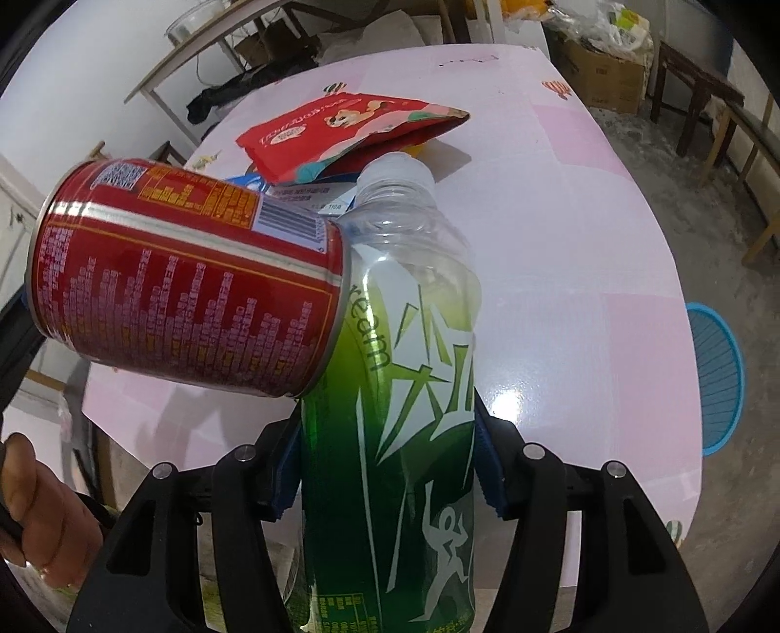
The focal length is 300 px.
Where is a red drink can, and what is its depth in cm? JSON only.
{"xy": [158, 269], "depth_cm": 5.5}
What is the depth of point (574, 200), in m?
0.154
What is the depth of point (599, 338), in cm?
12.0
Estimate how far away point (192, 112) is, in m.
0.749
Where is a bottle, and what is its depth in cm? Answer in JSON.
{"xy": [388, 414], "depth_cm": 7.5}
